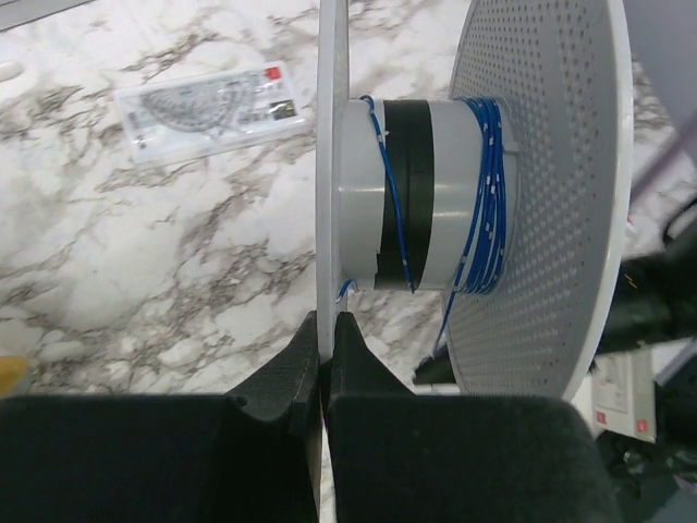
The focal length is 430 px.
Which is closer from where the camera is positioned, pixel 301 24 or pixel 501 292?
pixel 501 292

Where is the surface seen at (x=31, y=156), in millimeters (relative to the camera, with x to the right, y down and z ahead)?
(-294, -101, 386)

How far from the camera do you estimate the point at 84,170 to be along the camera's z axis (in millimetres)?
397

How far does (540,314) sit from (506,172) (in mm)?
50

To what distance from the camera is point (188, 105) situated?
1.401 ft

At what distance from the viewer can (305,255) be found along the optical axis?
1.474ft

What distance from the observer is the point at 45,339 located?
375 mm

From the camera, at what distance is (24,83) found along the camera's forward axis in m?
0.390

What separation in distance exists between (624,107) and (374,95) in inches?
16.68

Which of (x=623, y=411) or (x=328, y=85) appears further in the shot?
(x=623, y=411)

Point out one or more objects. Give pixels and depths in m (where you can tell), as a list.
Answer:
- grey hub (425,197): 0.149 m
- cable (486,197)

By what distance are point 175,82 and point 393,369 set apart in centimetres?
37.4

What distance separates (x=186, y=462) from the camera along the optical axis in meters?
0.031

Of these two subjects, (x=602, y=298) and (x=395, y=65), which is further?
(x=395, y=65)

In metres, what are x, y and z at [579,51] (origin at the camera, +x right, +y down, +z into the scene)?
(0.062, -0.058, 0.114)

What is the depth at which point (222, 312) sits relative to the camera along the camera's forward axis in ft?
1.380

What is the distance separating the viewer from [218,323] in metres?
0.418

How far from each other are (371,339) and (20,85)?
0.415 metres
